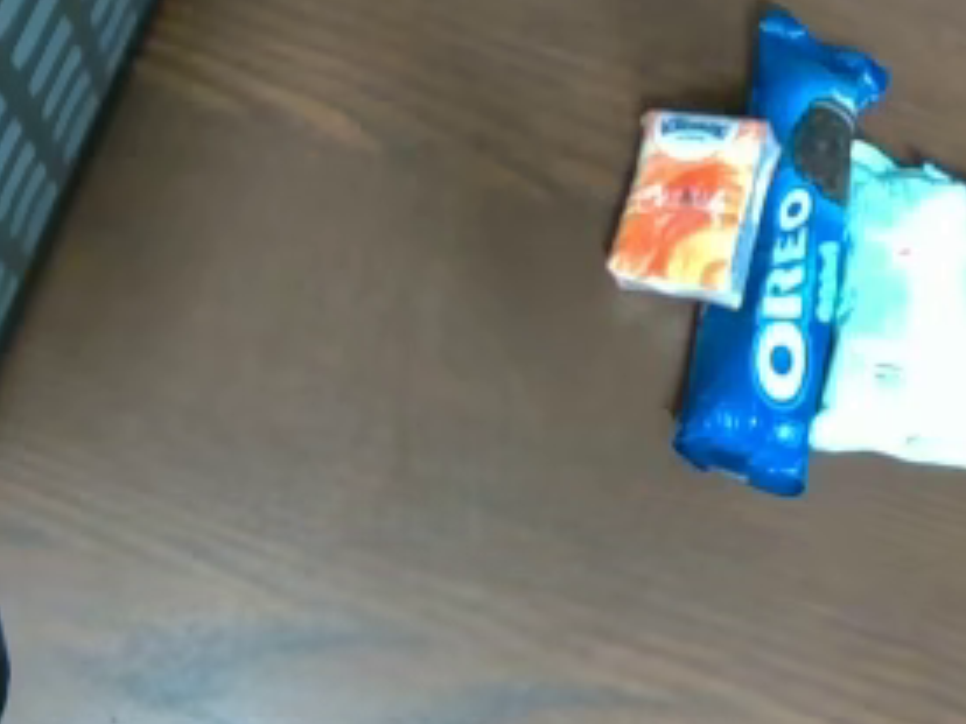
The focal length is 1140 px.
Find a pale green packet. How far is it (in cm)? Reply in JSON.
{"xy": [936, 229], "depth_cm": 45.3}
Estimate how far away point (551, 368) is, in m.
0.46
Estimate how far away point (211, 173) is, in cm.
46.5
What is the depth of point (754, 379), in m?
0.43
